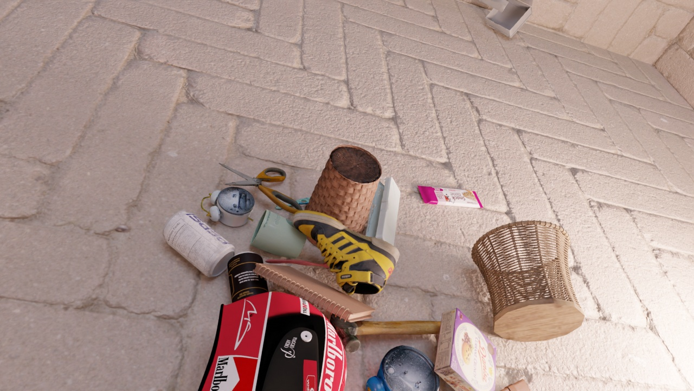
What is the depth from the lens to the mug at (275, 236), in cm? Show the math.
Edges: (256, 226), (303, 247)
True size across the view ≈ 11.2 cm
Apparent size = √((303 − 256)² + (247 − 226)²) = 51 px
Focal length ≈ 500 px
Distance from the camera = focal length × true size ÷ apparent size = 500 × 11.2 ÷ 51 = 109.8 cm
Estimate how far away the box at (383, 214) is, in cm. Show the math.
Edges: (389, 176), (380, 239)
True size across the view ≈ 15.4 cm
Apparent size = √((389 − 380)² + (239 − 176)²) = 64 px
Distance from the camera = focal length × true size ÷ apparent size = 500 × 15.4 ÷ 64 = 120.3 cm
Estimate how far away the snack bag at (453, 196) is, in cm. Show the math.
Edges: (420, 194), (479, 199)
True size across the view ≈ 17.0 cm
Apparent size = √((479 − 420)² + (199 − 194)²) = 59 px
Distance from the camera = focal length × true size ÷ apparent size = 500 × 17.0 ÷ 59 = 144.1 cm
